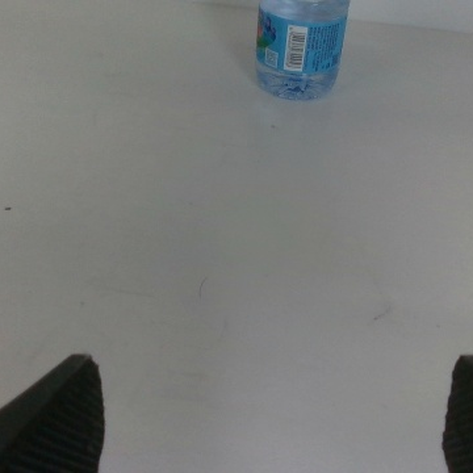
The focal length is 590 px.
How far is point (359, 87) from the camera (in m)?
0.497
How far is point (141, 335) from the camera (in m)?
0.287
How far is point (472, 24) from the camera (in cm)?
58.9
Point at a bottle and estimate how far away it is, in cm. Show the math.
Pixel: (301, 24)
Edges: (256, 49), (340, 49)
Size in the image = 340 - 256 = 84 px
Actual size ≈ 6.5 cm
Distance from the camera = focal length × actual size / size in the image = 590 × 6.5 / 84 = 45.7 cm
